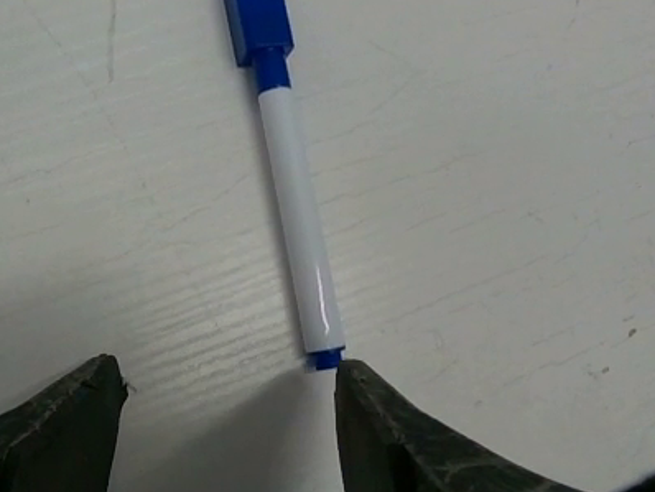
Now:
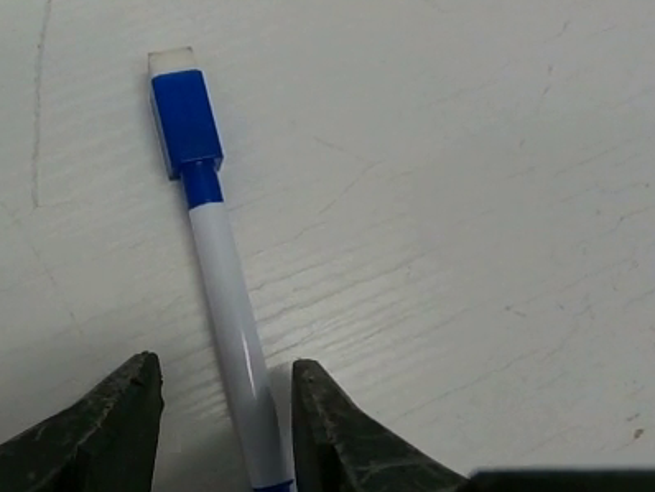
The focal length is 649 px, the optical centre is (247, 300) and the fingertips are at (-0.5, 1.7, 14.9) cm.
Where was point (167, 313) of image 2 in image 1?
[231, 192]
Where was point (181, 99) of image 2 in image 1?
out of view
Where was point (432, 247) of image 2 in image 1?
[467, 153]
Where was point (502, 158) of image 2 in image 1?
[532, 79]
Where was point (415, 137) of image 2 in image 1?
[457, 51]
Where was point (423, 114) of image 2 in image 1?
[465, 30]
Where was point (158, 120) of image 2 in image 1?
[233, 6]
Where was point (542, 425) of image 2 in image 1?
[554, 319]
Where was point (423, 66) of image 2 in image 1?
out of view
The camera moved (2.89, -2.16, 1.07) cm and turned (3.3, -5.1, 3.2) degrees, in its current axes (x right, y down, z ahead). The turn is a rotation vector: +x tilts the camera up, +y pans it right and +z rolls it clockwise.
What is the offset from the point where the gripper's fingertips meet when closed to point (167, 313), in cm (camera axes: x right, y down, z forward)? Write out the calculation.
Match in image 1: (231, 192)
Lens distortion: small
With the camera's turn undone = (231, 192) rotated by (-3.3, 5.1, -3.2) degrees = (284, 229)
Shift in x = 284 - 167 = 117 px
Pixels from centre = 284 - 247 = 37 px
Depth = (focal length × move right - pixels from centre × move ahead) / shift = (649 × 2.89 - 37 × 1.07) / 117 = (1875.61 - 39.59) / 117 = 1836.02 / 117 = 15.7 cm
Right of the camera = (x - centre x) × depth / focal length = (167 - 247) × 15.7 / 649 = -1.9 cm
Down from the camera = (y - centre y) × depth / focal length = (313 - 300) × 15.7 / 649 = 0.3 cm
Offset = (right, down, depth) - fingertips = (-1.9, 0.3, 15.7) - (-0.5, 1.7, 14.9) = (-1.4, -1.4, 0.8) cm
Is that point where the fingertips would close? no
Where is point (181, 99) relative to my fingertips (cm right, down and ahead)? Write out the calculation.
Match in image 1: out of view, so can't triangulate
Depth ≈ 15.3 cm
Right of the camera = (x - centre x) × depth / focal length = (181 - 247) × 15.3 / 649 = -1.6 cm
Down from the camera = (y - centre y) × depth / focal length = (99 - 300) × 15.3 / 649 = -4.7 cm
Offset = (right, down, depth) - fingertips = (-1.6, -4.7, 15.3) - (-0.5, 1.7, 14.9) = (-1.1, -6.4, 0.4) cm
Is that point where the fingertips would close? no
